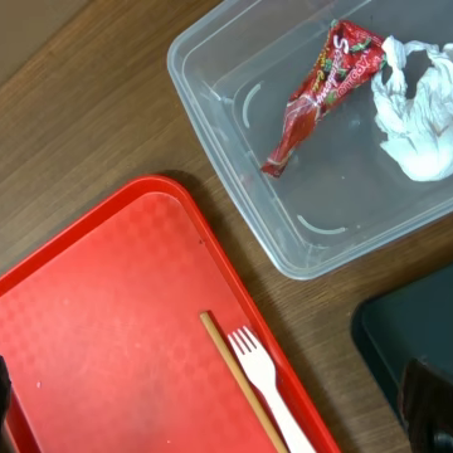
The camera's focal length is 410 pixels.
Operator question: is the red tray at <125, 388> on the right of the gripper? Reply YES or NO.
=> NO
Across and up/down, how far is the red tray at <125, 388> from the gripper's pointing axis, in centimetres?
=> 7.8 to the left, 23.8 down
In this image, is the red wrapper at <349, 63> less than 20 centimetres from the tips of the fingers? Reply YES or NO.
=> NO
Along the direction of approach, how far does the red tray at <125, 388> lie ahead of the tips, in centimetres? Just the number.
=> 22.3
